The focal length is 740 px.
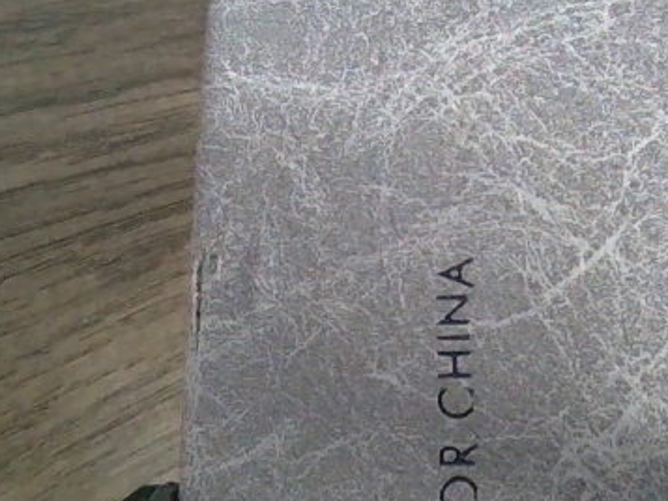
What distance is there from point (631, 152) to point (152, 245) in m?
0.13

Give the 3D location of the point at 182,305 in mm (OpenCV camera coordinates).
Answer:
(-36, 13, 185)

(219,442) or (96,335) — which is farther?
(96,335)

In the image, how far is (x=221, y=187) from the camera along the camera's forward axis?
93 mm

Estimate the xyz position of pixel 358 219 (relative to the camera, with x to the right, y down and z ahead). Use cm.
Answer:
(0.3, -0.4, 8.9)

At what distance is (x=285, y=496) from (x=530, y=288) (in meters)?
0.04

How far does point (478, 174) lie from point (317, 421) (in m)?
0.04

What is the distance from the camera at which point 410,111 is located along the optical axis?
0.296 feet

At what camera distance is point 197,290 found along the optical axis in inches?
3.61

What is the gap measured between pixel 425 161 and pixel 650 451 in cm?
4.2

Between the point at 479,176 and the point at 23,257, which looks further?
the point at 23,257

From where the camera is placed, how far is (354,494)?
8.2cm

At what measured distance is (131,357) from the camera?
0.577ft

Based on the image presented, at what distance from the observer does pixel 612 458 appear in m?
0.08

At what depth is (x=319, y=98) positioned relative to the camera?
0.09 metres

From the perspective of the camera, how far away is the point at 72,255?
0.571 feet

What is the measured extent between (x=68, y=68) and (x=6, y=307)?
0.06 m

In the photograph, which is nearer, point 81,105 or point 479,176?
point 479,176

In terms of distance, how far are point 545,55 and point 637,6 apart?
1.3cm

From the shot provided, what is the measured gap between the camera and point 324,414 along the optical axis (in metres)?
0.09

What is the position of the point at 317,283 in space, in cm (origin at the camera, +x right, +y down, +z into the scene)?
(-0.2, 0.4, 8.8)
